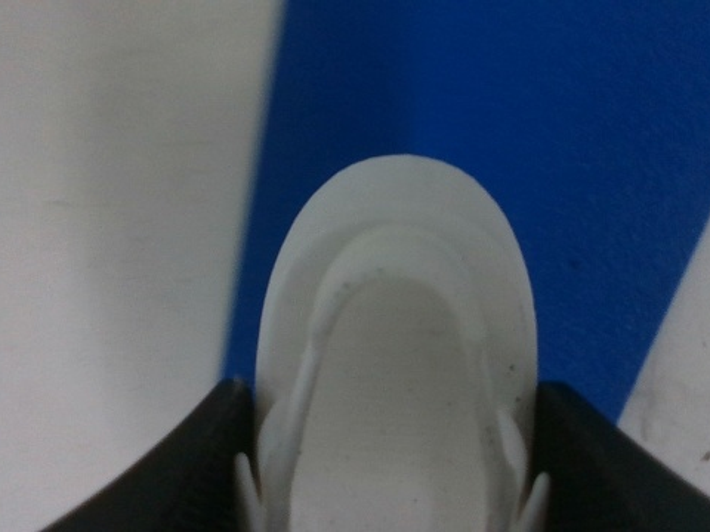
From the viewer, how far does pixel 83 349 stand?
17.8 centimetres

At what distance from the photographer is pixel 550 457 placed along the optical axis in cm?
10.7

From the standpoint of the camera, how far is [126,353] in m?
0.176

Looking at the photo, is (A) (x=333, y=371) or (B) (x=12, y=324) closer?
(A) (x=333, y=371)

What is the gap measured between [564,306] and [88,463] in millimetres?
137

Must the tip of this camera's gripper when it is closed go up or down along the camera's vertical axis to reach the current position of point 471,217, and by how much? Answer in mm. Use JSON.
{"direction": "up", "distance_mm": 42}

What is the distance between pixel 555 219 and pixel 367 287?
0.051 meters

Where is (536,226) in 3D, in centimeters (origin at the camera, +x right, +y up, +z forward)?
(4.0, 0.9, 15.0)

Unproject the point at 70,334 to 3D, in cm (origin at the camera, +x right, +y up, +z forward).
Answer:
(-7.5, -1.8, 17.7)

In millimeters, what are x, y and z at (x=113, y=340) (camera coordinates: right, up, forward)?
(-63, -20, 176)

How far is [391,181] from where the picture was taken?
14.7 cm

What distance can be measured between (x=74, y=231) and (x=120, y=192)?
0.017 metres

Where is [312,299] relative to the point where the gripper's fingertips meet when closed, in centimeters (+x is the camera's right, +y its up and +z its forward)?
(-1.4, 2.5, 1.5)

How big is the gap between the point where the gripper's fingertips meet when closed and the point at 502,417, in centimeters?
3.0

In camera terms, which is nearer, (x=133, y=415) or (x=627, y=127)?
(x=627, y=127)

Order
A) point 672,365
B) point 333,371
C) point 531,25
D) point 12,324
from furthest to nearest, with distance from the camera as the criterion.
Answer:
point 12,324
point 672,365
point 531,25
point 333,371

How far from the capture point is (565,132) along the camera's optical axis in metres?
0.142

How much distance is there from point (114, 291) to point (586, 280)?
0.378 feet

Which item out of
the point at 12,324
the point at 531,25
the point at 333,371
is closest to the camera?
the point at 333,371

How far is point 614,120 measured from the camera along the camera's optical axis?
14.0cm

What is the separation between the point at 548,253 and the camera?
0.497 feet

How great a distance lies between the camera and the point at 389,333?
0.118 m

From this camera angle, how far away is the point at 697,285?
15.0 cm

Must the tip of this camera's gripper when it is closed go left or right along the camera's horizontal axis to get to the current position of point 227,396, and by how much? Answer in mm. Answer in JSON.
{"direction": "left", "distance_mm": 27}

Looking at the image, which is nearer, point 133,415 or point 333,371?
point 333,371
